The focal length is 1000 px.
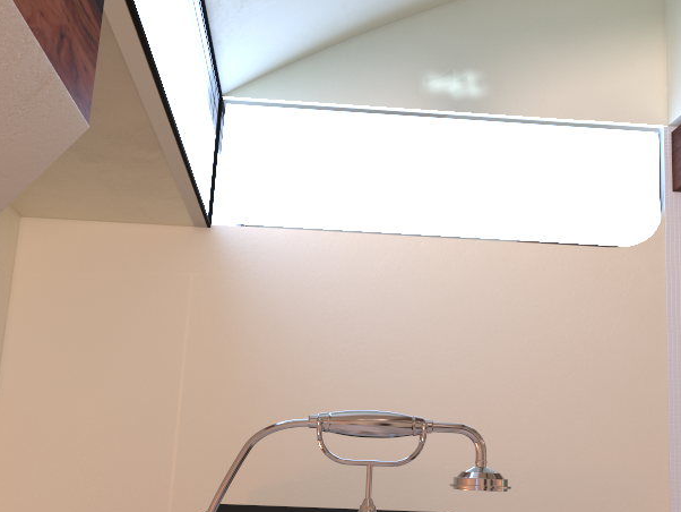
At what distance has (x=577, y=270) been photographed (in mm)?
4403

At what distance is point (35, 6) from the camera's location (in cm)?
152

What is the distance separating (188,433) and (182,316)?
49cm

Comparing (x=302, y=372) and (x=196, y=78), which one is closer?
(x=196, y=78)

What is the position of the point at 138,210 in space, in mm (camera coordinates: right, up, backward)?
(-821, 186, -4114)

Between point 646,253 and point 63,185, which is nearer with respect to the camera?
point 63,185

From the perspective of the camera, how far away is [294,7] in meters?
4.04

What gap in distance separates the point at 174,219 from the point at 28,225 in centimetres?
64

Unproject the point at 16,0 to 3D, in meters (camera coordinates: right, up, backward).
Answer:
(-0.45, 0.36, -1.42)

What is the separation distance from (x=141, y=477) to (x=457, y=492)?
1306 mm

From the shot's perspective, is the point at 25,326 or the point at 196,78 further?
the point at 25,326

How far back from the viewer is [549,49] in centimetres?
467

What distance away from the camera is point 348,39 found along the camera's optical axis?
4.63 metres

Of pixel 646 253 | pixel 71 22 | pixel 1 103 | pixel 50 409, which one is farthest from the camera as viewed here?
pixel 646 253

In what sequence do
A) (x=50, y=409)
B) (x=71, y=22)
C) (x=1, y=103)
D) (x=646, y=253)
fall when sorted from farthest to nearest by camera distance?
(x=646, y=253), (x=50, y=409), (x=71, y=22), (x=1, y=103)

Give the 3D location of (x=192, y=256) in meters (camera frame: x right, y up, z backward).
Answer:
(-0.63, 0.00, -4.33)

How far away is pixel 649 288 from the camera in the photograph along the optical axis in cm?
440

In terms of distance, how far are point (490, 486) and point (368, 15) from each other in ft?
11.7

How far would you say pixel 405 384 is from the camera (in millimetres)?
4257

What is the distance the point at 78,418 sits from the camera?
4.16 m

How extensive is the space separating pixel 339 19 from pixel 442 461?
76.7 inches

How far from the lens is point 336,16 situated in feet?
14.2

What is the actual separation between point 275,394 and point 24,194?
1.29 metres
